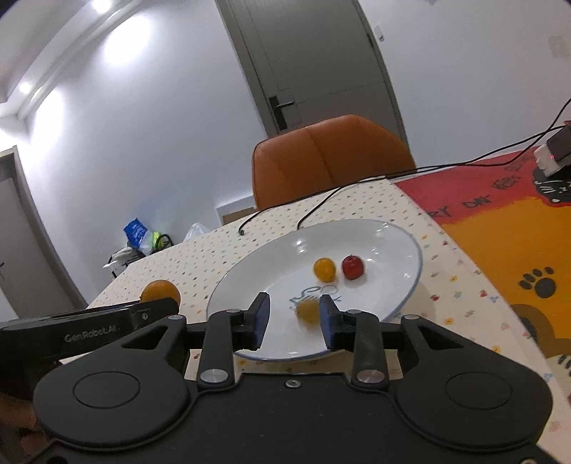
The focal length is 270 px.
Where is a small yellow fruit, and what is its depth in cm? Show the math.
Position in the image: (324, 268)
Edge pixels: (324, 257), (324, 283)
Size in pixels = 283 - 257 = 26 px
Real size ~ 2.7 cm
Depth = focal length * real size / size in pixels = 270 * 2.7 / 26 = 28.0 cm
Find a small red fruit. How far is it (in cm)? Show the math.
Position in the image: (352, 267)
Edge pixels: (348, 255), (357, 278)
Size in pixels = sqrt((357 - 348)**2 + (278 - 255)**2) = 25 px
Real size ~ 2.5 cm
Depth = focal length * real size / size in pixels = 270 * 2.5 / 25 = 27.0 cm
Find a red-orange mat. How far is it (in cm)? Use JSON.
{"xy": [500, 221], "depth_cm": 26.4}
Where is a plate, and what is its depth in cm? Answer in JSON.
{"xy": [393, 246], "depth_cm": 25.5}
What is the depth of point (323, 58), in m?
1.44
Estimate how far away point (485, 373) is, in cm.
4.7
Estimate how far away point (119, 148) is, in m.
1.70
